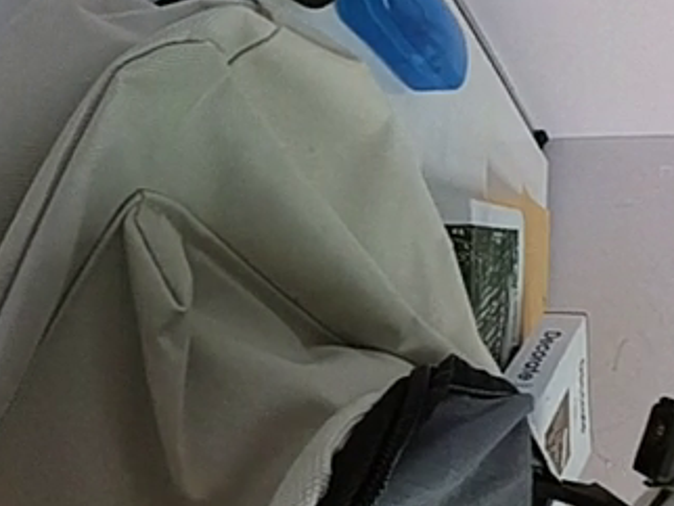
What is the distance between the bag at pixel 84,333 and the spot at 91,205, measured point to point?
Answer: ~32 mm.
Which is nearest the camera out of the spot at 68,274 and the spot at 582,245?
Answer: The spot at 68,274.
The bag at pixel 84,333 is how far from the camera?
Answer: ~169 mm.
The spot at 501,318 and the spot at 91,205: which of them is farther from the lens?
Answer: The spot at 501,318.
